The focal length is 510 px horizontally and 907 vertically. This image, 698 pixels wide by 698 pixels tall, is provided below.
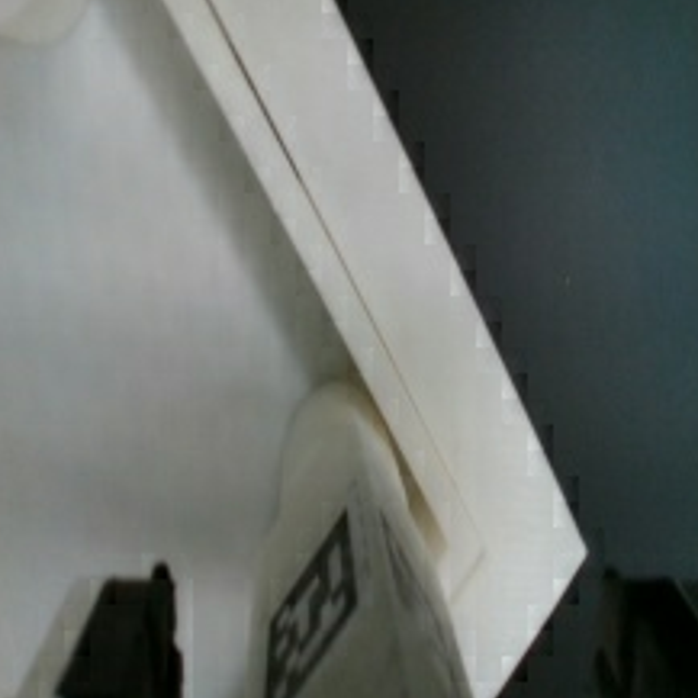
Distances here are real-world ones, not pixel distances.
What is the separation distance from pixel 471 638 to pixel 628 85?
99 millimetres

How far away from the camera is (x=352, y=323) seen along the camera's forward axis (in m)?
0.117

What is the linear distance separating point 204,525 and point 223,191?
0.054 metres

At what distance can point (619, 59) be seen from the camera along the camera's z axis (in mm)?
145

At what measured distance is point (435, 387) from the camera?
121mm

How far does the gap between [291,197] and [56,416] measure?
7.8 centimetres

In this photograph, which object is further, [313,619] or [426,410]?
[426,410]

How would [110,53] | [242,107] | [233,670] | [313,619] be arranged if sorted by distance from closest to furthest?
[313,619], [242,107], [110,53], [233,670]

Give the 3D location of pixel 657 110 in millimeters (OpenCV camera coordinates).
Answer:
(90, -39, 148)

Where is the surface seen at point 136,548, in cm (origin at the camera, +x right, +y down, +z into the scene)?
(-6.0, 3.2, 14.6)

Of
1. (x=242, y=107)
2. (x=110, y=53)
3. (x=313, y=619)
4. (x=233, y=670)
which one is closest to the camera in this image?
(x=313, y=619)

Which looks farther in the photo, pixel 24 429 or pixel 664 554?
pixel 664 554

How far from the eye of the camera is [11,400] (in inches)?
5.45

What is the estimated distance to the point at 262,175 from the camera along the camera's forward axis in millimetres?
112

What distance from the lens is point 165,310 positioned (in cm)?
13.9

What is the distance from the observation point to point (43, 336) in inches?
5.41

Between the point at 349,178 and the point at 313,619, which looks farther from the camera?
the point at 349,178

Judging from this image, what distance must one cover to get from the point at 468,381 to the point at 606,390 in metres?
0.061

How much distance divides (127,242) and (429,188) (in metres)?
0.083

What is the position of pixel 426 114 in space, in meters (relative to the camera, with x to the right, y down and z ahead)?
(0.022, -0.037, 0.142)

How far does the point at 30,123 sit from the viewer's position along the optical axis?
131 mm

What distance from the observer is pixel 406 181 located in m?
0.115

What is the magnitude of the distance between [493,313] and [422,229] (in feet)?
0.144
